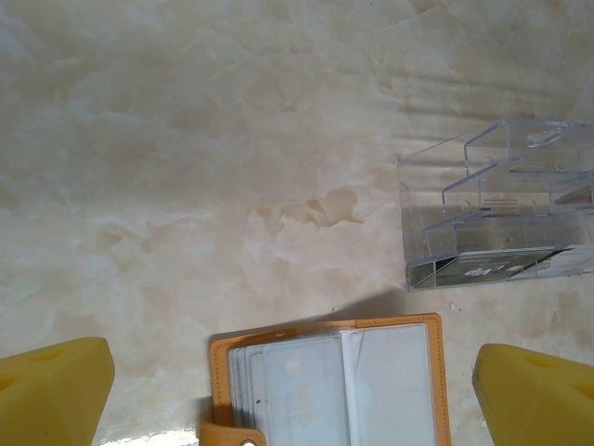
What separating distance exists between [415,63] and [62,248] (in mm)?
288

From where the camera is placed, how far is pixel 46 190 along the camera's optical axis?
206mm

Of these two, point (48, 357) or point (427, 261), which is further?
point (427, 261)

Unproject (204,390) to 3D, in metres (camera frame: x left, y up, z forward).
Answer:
(0.054, -0.102, 0.226)

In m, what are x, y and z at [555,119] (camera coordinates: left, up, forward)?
(-0.252, 0.102, 0.344)

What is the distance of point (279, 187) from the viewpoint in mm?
251

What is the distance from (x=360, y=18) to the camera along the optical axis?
0.282 m

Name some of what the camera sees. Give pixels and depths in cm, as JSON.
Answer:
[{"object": "credit cards", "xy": [292, 390], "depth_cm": 23.3}, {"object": "dark card", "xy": [483, 269], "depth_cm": 26.1}]

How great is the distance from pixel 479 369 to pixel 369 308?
0.176 metres

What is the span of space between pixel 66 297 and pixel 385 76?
0.269m

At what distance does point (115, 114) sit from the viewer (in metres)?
0.221

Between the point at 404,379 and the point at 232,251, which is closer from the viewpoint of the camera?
the point at 232,251

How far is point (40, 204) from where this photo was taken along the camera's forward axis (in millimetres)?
205

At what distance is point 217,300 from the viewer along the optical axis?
0.763 ft

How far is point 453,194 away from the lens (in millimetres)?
299

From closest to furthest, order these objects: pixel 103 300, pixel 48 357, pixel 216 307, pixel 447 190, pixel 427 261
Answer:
pixel 48 357, pixel 103 300, pixel 216 307, pixel 427 261, pixel 447 190

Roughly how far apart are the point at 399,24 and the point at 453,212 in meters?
0.158

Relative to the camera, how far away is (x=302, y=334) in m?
0.244
